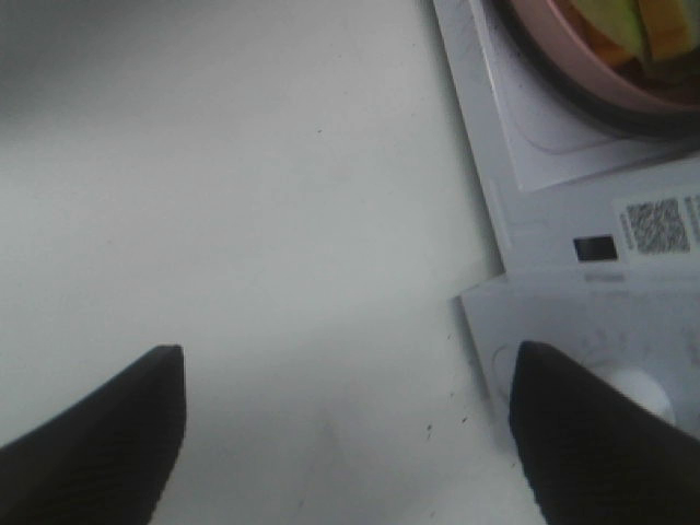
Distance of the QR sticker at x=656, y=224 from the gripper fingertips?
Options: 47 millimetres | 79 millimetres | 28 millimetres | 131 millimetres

131 millimetres

